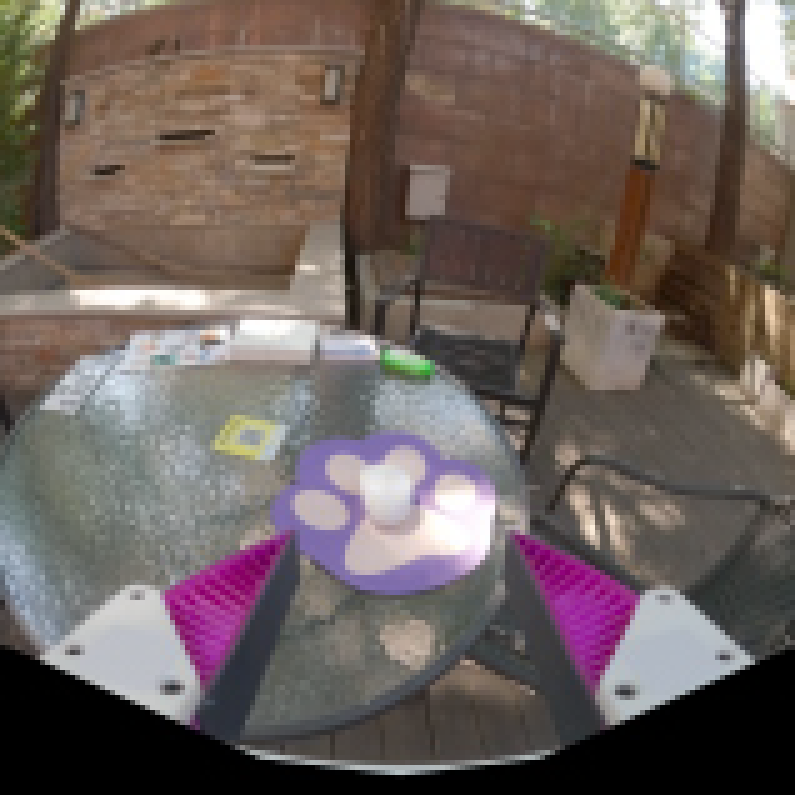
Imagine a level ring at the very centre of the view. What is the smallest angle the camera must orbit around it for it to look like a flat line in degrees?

about 33°

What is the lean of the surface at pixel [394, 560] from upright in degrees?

about 90°

